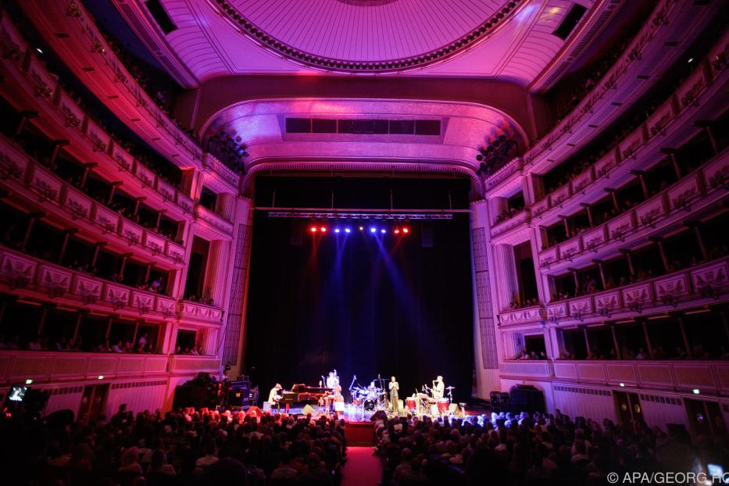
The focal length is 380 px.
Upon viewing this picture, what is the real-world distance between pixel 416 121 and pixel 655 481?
642 inches

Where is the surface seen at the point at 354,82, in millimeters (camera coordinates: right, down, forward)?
(-451, -7125, 16734)

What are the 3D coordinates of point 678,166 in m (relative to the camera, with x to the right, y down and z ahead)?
(8.24, -2.00, 9.90)

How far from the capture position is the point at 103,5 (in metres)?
12.4

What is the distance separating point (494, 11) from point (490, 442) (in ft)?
45.2

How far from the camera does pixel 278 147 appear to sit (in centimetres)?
1992

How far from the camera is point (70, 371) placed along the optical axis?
9.73m

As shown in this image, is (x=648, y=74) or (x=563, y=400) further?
(x=563, y=400)

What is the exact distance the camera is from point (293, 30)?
14.4 meters

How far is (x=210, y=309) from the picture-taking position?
1589 cm

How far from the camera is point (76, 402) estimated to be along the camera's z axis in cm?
991

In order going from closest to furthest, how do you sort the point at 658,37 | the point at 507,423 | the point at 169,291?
the point at 658,37 → the point at 507,423 → the point at 169,291

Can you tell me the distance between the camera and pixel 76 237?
10750mm

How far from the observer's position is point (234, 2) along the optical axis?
1312 cm

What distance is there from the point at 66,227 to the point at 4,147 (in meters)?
3.00

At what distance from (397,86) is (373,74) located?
1.21m

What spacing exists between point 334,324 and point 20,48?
15250mm

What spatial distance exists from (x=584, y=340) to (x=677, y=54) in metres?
9.39

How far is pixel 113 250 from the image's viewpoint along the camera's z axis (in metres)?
12.0

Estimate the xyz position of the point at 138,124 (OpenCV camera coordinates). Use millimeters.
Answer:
(-7639, -4005, 12758)

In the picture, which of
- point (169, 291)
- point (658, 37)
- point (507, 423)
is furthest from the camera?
point (169, 291)

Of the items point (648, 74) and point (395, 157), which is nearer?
point (648, 74)

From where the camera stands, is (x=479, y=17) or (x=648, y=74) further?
(x=479, y=17)
